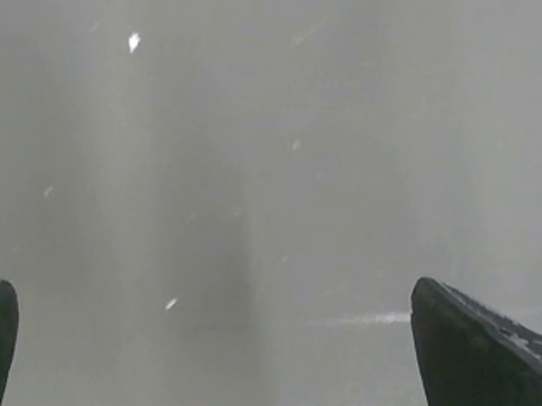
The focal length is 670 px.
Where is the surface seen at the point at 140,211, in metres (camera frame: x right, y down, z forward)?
(-0.053, 0.003, 0.264)

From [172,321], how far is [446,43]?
160mm

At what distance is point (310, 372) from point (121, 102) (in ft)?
0.432

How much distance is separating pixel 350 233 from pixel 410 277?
29 mm

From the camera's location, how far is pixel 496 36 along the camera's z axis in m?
0.283

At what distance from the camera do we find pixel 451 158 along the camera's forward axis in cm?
27.6

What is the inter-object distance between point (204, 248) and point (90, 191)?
0.051 metres

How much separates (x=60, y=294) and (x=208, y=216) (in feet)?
0.217

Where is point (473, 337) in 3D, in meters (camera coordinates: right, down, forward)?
(0.035, 0.023, 0.118)

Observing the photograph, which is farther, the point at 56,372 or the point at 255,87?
the point at 255,87

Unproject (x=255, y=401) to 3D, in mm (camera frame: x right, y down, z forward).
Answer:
(-6, 77, 257)

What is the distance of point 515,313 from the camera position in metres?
0.269

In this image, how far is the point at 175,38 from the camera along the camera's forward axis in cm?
27.4

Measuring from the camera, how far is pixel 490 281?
270mm

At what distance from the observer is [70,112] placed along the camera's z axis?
0.267 m

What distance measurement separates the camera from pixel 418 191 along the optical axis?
273 millimetres

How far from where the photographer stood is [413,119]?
0.277 meters

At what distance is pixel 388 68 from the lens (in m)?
0.279

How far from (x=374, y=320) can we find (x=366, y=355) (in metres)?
0.014

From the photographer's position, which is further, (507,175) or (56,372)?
(507,175)
